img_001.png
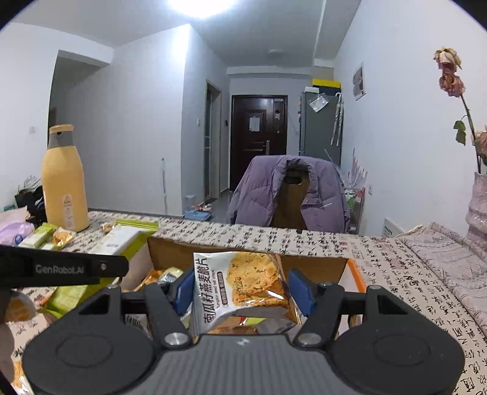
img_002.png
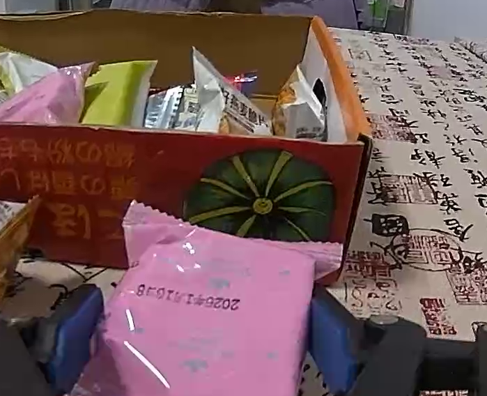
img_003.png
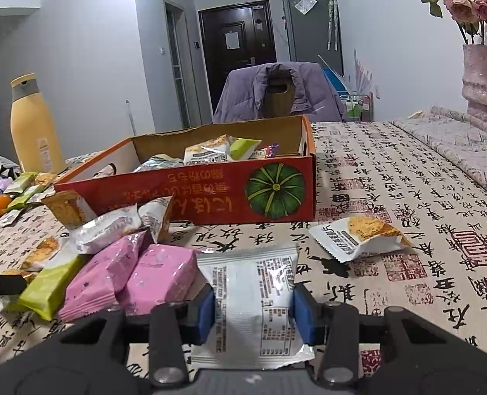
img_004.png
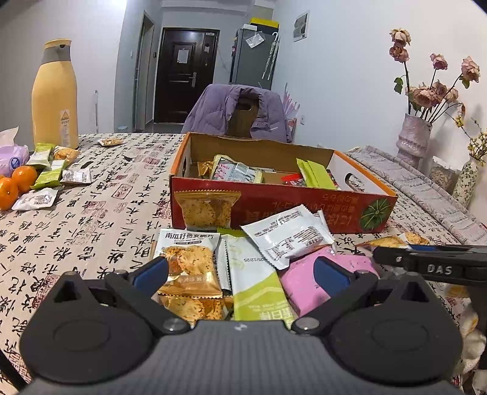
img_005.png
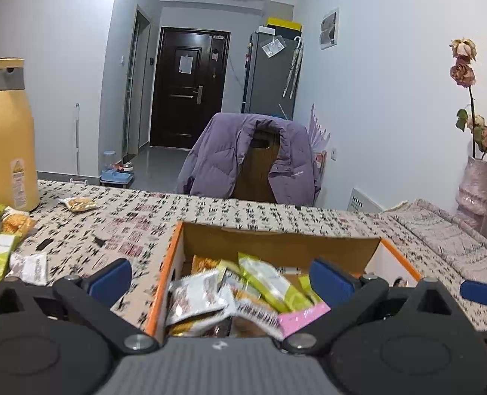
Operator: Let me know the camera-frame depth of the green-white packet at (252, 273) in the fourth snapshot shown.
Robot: Its depth is about 0.2 meters.
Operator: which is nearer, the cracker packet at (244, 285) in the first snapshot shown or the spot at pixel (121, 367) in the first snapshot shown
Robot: That would be the spot at pixel (121, 367) in the first snapshot shown.
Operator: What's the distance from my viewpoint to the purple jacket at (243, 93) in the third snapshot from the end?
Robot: Depth: 1.3 meters.
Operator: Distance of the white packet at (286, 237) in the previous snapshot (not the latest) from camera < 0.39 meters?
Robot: Yes.
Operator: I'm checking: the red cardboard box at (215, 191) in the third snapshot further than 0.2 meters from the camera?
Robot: Yes.
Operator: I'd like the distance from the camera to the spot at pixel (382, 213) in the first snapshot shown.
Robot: Depth: 1.4 meters.
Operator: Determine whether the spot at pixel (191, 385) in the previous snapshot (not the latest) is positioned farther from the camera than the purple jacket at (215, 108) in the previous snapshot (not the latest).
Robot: No.
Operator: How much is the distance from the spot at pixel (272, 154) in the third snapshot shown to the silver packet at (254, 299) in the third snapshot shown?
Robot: I'd say 0.3 meters.
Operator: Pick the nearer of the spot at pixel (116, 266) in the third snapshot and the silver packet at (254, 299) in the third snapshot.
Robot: The silver packet at (254, 299) in the third snapshot sits closer.
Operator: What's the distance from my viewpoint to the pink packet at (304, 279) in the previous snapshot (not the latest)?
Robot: 0.2 meters.
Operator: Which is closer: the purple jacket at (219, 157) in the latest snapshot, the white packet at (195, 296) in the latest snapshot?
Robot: The white packet is the nearer one.
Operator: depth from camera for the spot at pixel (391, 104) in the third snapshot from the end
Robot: 1.5 meters, roughly.
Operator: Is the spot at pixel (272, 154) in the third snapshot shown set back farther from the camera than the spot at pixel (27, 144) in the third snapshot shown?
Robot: No.
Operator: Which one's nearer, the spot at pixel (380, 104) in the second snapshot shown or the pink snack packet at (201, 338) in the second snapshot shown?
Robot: The pink snack packet at (201, 338) in the second snapshot shown is nearer.
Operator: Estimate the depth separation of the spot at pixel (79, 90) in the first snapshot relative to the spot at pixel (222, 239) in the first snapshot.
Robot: Roughly 2.0 meters.
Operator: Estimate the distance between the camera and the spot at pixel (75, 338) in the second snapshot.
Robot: It's 0.1 meters away.
